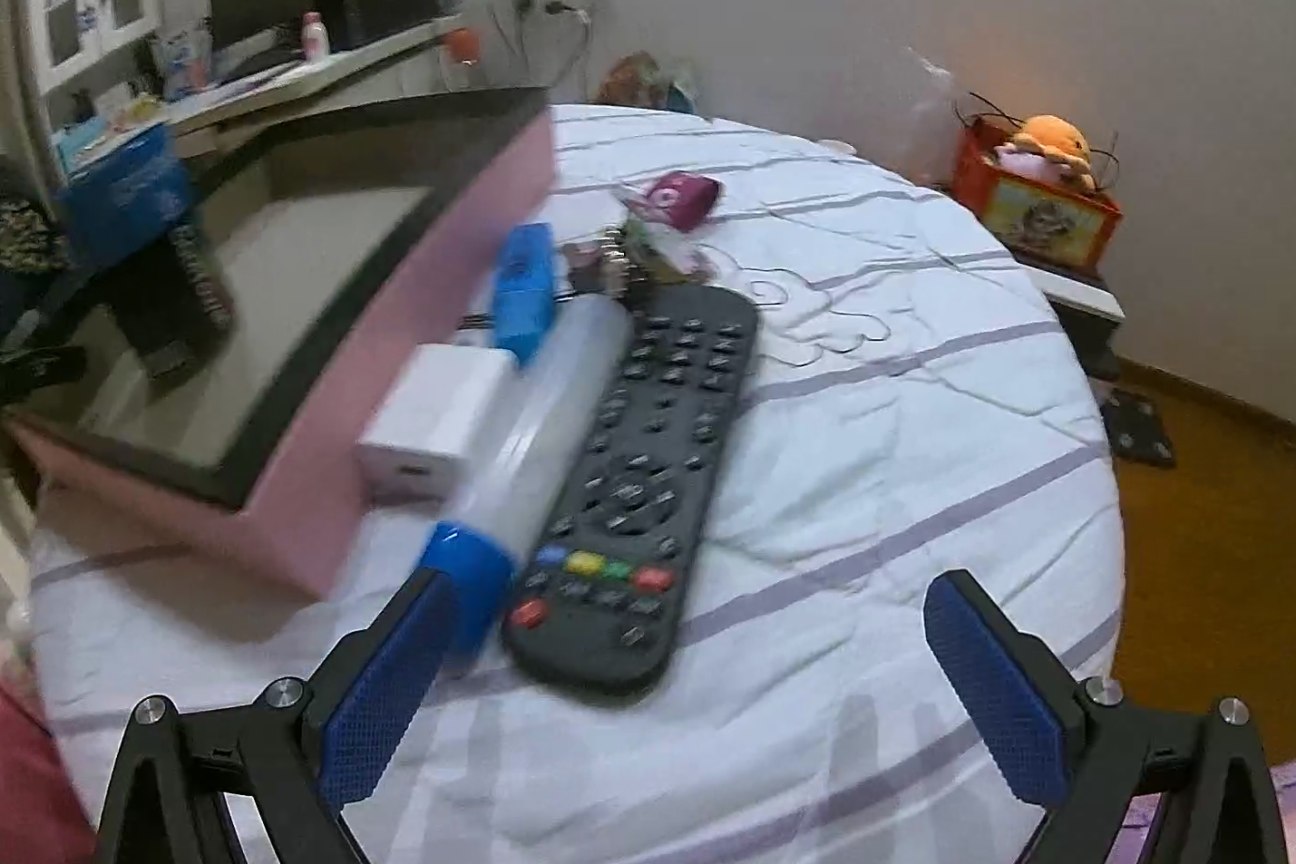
Question: Before I do anything, I need to know how wide the grey remote control is. (in cm)
Answer: 4.1 cm

Question: How far would I have to move to get from the bed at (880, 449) to the blue cap at (472, 577) in a straight line? (in cm)
Answer: 13.1 cm

